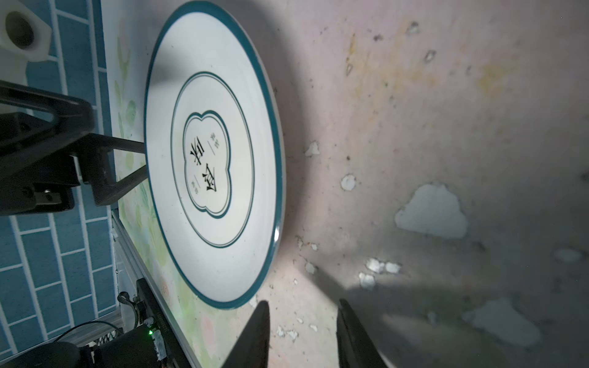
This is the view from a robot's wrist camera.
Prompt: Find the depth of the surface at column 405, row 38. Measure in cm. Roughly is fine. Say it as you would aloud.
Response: seven centimetres

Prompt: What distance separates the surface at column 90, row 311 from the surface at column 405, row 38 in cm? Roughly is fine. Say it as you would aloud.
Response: seventy-six centimetres

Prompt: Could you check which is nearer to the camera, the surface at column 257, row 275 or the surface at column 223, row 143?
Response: the surface at column 257, row 275

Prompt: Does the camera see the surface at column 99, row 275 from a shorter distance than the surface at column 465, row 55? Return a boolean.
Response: false

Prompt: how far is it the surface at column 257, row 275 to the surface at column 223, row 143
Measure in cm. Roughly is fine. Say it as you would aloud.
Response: eight centimetres

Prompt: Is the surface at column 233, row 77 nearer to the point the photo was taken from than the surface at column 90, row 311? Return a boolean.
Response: true

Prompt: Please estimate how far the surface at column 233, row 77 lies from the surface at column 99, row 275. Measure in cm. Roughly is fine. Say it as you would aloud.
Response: sixty-two centimetres

